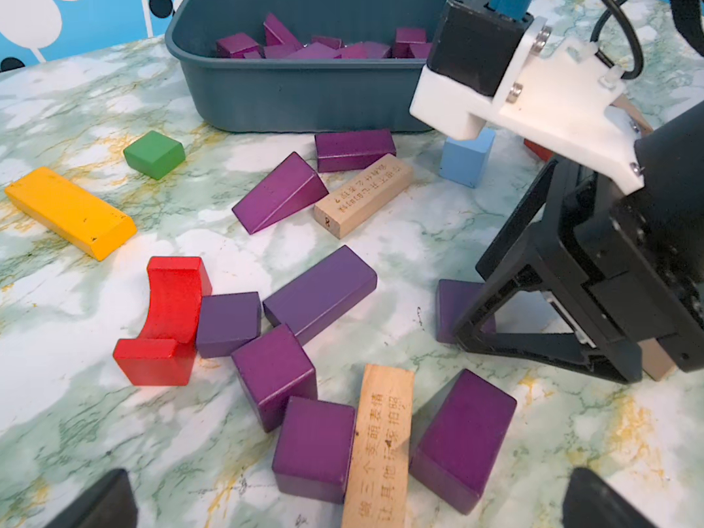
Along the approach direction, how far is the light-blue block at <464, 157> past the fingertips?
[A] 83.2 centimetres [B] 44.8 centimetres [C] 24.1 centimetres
C
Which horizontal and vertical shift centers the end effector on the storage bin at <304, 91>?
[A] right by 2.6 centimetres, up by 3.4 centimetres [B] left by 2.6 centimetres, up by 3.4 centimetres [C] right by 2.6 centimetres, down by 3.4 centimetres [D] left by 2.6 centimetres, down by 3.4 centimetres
B
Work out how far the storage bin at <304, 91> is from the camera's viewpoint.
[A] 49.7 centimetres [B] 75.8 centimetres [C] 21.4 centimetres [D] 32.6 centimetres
D
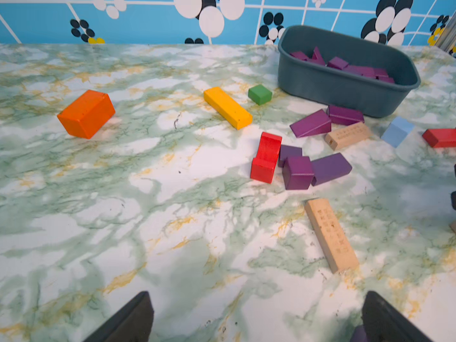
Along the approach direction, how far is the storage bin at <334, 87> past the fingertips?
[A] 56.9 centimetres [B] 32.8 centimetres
B
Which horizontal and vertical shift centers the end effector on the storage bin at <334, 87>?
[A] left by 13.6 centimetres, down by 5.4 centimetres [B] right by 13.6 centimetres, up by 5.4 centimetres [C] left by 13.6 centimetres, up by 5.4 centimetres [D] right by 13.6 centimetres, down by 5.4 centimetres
B
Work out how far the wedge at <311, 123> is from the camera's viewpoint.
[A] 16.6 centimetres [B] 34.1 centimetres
B
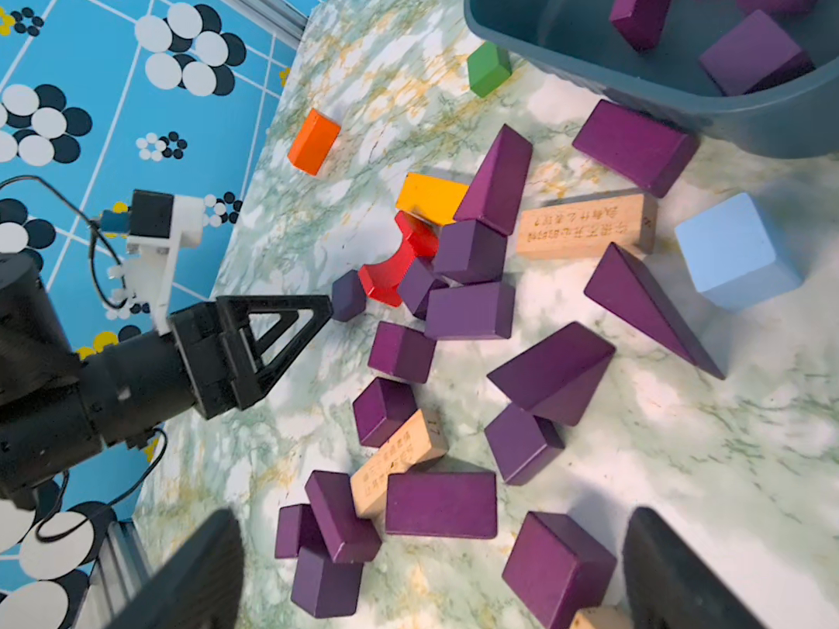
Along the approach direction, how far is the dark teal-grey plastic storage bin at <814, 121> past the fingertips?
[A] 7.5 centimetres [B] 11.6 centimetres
B
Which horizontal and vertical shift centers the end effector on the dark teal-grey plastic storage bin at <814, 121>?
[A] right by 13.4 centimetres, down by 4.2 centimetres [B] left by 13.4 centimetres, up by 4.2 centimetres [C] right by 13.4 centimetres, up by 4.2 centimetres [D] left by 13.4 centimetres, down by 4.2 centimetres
C
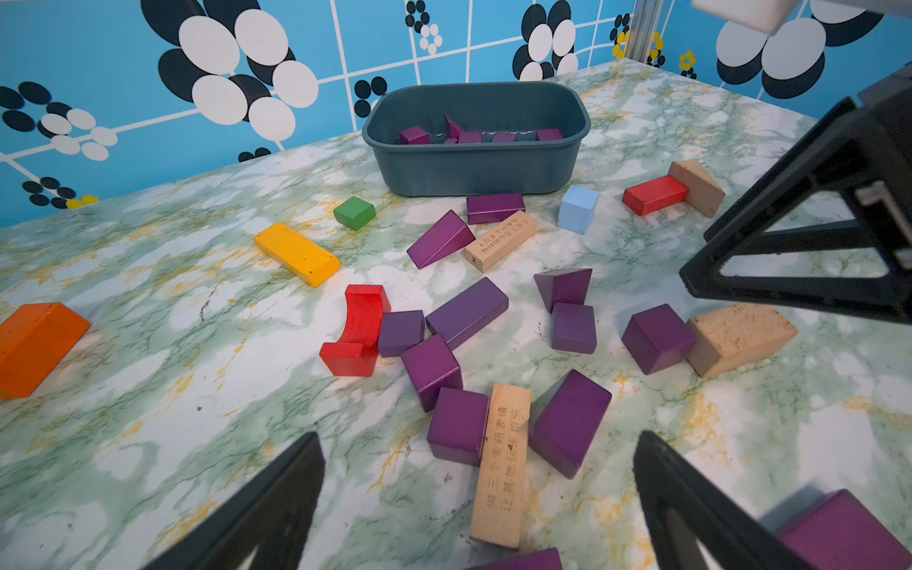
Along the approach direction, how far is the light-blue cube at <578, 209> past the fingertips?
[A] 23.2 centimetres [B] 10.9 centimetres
A
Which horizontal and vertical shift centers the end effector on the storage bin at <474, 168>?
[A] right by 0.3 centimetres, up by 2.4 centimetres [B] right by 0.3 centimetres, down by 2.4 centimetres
A
